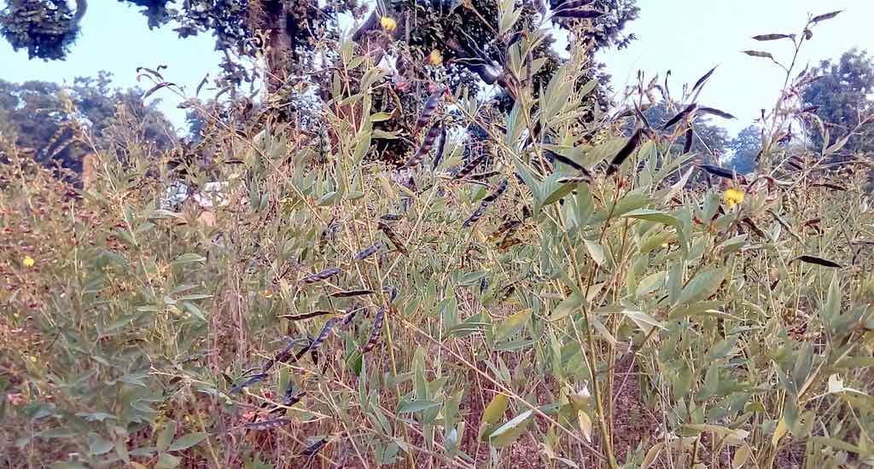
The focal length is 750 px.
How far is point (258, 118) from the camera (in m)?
1.146
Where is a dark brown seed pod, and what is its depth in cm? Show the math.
Location: (304, 315)
Edges: (277, 317), (329, 313)
Apparent span = √((329 − 277)² + (317 − 313)²) = 52 px
True span ≈ 6.2 cm
Depth = focal length × true span / apparent span = 750 × 6.2 / 52 = 89.4 cm
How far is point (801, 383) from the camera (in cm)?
75.2
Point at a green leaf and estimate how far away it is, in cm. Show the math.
Location: (635, 317)
Edges: (598, 309), (666, 329)
Apparent span = √((666 − 598)² + (329 − 309)²) = 71 px
True span ≈ 6.5 cm
Depth = focal length × true span / apparent span = 750 × 6.5 / 71 = 68.7 cm
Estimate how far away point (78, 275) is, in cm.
121.6
